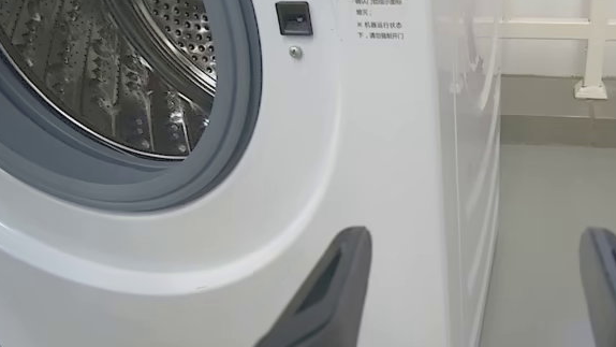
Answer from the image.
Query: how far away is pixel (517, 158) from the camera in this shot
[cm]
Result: 101.8
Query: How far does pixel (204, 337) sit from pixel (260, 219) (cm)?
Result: 14.8
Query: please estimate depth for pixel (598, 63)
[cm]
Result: 98.3
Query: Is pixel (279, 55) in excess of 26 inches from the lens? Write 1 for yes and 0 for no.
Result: 0
